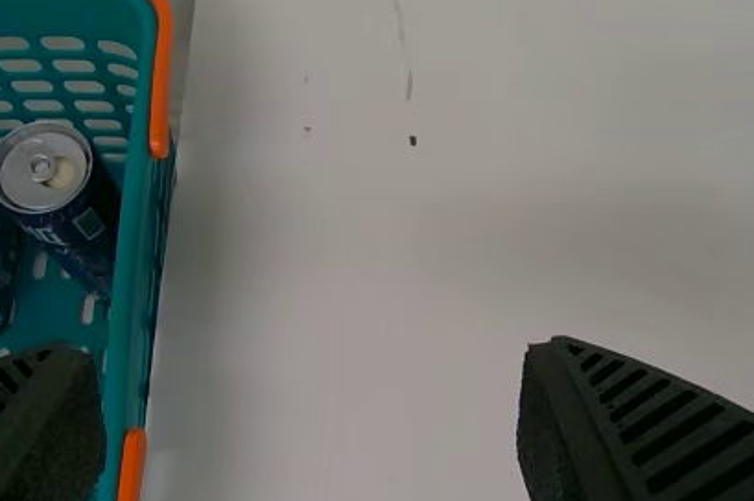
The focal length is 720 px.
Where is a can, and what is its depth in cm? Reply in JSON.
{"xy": [47, 175], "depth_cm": 36.9}
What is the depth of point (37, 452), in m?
0.09
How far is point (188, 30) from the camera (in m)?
0.45
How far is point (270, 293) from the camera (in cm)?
36.3
